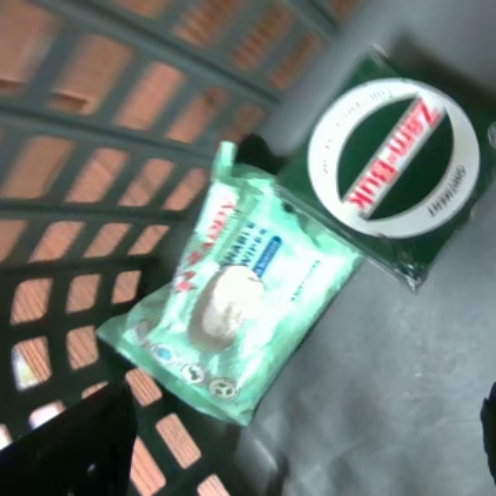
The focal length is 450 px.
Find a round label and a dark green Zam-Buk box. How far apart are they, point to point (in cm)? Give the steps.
Round label: at (394, 145), depth ≈ 15.5 cm
Dark green Zam-Buk box: at (389, 177), depth ≈ 15.4 cm
Gap in the image plane ≈ 1.1 cm
Depth gap = 15.5 - 15.4 = 0.1 cm
Total distance = sqrt(gap in the image plane^2 + depth gap^2) = sqrt(1.1^2 + 0.1^2) = 1.1 cm
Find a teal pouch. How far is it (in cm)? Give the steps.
Location: (211, 332)
Opposite edges: (184, 255), (302, 338)
Size in pixels = sqrt((302 - 184)^2 + (338 - 255)^2) = 144 px
Physical size ≈ 6.2 cm
Distance from the camera = focal length * physical size / size in pixels = 450 * 6.2 / 144 = 19.4 cm
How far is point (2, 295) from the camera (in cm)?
17.7
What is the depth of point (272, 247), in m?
0.181
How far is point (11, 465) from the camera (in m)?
0.061
